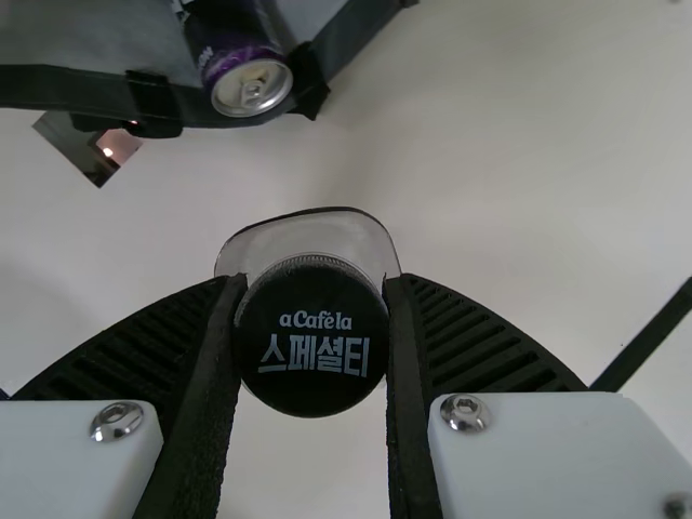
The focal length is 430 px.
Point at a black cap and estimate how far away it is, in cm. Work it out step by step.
Pixel: (310, 340)
Opposite edges: (310, 255), (310, 416)
Size in pixels = 416 − 255 = 161 px
Physical size ≈ 3.8 cm
Distance = focal length × physical size ÷ size in pixels = 430 × 3.8 ÷ 161 = 10.1 cm
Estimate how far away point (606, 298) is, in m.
0.332
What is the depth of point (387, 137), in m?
0.328
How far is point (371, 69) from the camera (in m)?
0.328
